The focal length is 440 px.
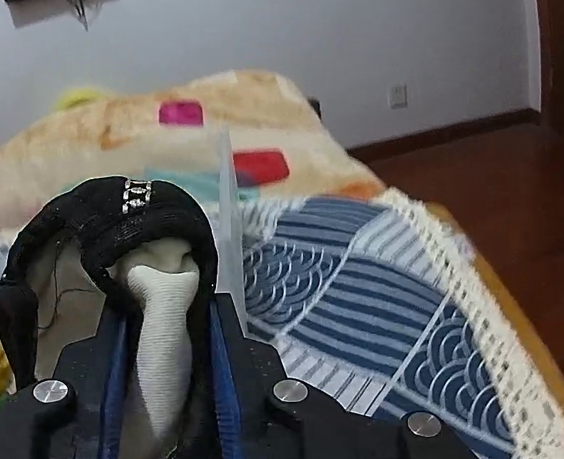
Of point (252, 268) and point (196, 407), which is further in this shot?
point (252, 268)

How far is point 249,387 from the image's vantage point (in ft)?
0.270

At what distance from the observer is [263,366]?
90 millimetres

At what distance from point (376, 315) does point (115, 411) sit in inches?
7.48

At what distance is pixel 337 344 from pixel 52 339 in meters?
0.158

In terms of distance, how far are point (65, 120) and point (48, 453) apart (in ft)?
2.901

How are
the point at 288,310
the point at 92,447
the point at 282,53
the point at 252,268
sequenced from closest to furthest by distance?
the point at 92,447 < the point at 288,310 < the point at 252,268 < the point at 282,53

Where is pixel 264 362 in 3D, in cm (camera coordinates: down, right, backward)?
(2.8, -0.3, -9.1)

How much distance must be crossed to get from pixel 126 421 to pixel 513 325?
0.798 ft

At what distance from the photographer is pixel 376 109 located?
71.08 inches

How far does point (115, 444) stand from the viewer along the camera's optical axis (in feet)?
0.228

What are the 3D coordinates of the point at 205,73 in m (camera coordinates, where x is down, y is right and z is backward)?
(-0.575, -0.265, -1.542)

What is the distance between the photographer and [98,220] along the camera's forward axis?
0.108 meters

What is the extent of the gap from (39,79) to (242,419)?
1.664 meters

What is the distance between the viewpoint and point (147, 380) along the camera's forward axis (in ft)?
0.304

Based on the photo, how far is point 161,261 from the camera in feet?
0.360

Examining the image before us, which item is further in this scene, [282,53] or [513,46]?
[513,46]

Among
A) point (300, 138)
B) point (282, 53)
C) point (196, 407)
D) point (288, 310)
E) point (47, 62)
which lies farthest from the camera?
point (282, 53)

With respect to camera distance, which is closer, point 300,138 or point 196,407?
point 196,407

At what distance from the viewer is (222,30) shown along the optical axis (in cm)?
148.2

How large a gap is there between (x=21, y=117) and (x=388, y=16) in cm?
151.3

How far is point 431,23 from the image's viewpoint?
168.1 cm

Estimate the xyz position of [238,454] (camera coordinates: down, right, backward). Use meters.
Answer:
(0.038, -0.005, -0.068)
